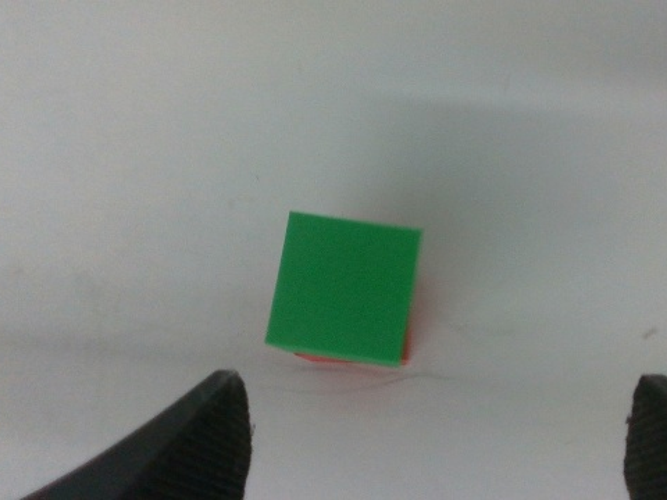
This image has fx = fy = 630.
If the hand keeps moving straight where it points, how far until the fingertips are level with the green cube at pixel (345, 285)?
Counting only the direction the gripper points, the green cube at pixel (345, 285) is ahead of the jaw tips by 119 mm.
how far left-right is the green cube at pixel (345, 285) relative to the hand
The left/right displacement of the green cube at pixel (345, 285) relative to the tool tip is 30 mm to the left.
